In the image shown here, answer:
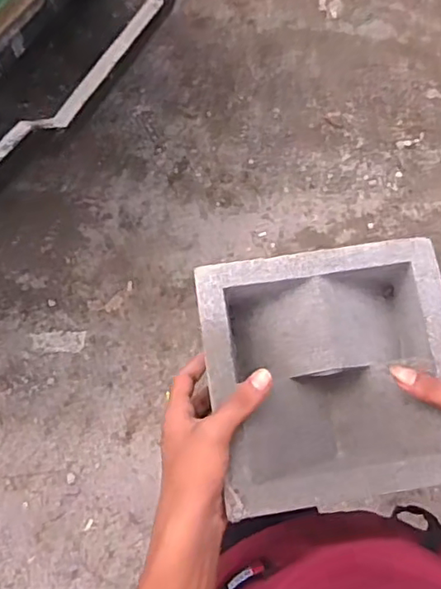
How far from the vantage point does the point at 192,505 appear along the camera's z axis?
0.413 m

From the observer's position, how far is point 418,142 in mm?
1879

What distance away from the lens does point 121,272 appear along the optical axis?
70.81 inches

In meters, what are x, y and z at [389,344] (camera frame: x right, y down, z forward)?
(0.152, 0.045, 0.507)

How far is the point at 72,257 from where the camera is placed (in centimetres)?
183.9

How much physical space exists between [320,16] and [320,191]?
0.740 m

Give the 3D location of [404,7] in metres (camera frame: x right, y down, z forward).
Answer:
(0.673, -1.042, 2.093)

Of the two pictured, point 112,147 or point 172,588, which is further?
point 112,147

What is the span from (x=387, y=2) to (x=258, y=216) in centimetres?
99.4

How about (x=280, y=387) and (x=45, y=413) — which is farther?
(x=45, y=413)

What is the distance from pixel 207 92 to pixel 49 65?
570mm

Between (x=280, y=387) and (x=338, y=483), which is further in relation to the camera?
(x=280, y=387)

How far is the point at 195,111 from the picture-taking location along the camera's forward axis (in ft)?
6.610

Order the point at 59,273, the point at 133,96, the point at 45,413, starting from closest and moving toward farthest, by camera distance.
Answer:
the point at 45,413, the point at 59,273, the point at 133,96

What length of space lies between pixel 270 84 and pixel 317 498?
183.4 centimetres

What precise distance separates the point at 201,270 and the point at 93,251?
141.8cm

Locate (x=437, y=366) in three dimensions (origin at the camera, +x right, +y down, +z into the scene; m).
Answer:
(0.174, 0.058, 0.448)

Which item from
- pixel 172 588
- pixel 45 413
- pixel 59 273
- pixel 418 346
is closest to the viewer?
pixel 172 588

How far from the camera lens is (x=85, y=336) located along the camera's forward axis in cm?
171.7

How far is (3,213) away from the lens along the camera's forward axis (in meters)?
1.889

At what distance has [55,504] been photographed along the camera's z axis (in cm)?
150.6

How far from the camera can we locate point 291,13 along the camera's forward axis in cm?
211.7

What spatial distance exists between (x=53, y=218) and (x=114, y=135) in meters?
0.350
